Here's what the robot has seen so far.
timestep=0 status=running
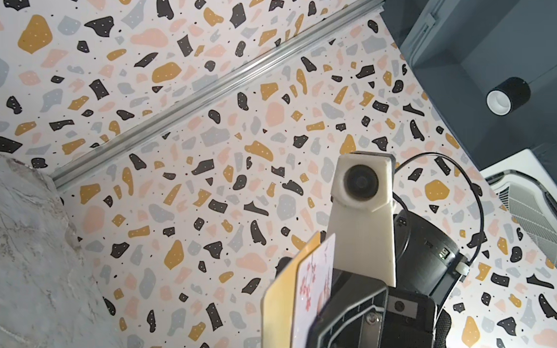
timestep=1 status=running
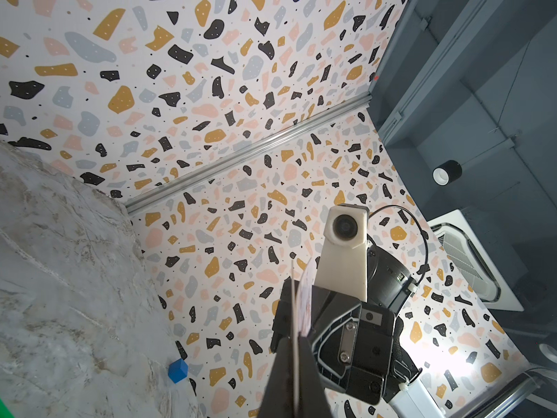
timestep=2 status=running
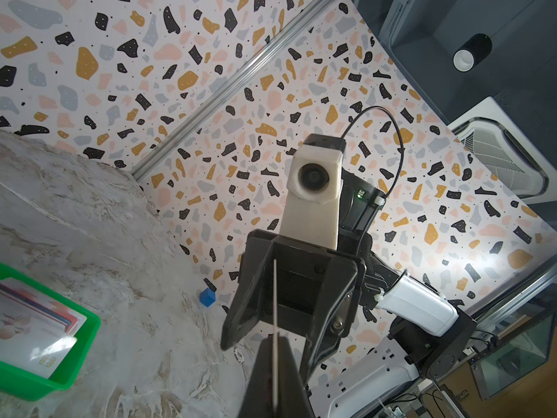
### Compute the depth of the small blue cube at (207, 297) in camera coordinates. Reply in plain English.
Relative to the camera, the small blue cube at (207, 297) sits at a depth of 0.624 m.

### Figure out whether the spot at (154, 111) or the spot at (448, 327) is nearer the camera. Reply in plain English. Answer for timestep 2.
Between the spot at (154, 111) and the spot at (448, 327), the nearer to the camera turns out to be the spot at (448, 327).

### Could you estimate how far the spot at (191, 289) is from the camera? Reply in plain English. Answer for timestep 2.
The camera sees the spot at (191, 289) at a depth of 0.628 m.

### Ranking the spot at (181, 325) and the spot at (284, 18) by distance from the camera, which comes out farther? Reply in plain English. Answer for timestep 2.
Comparing the spot at (181, 325) with the spot at (284, 18), the object at greater depth is the spot at (284, 18).

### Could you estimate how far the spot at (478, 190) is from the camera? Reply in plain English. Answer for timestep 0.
The range from the camera to the spot at (478, 190) is 0.869 m.

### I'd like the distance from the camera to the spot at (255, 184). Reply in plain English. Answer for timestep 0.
Along the camera's viewing axis, the spot at (255, 184) is 0.825 m out.

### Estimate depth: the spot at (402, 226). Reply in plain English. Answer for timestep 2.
In camera coordinates, the spot at (402, 226) has a depth of 0.784 m.

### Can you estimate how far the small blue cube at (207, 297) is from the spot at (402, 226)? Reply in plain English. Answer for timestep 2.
The estimated distance from the small blue cube at (207, 297) to the spot at (402, 226) is 0.648 m.

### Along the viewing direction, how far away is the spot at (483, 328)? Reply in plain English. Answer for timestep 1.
The camera sees the spot at (483, 328) at a depth of 0.742 m.

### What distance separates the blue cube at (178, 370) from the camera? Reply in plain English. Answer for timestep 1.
In camera coordinates, the blue cube at (178, 370) has a depth of 0.541 m.

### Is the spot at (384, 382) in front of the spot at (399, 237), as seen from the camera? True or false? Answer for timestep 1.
True

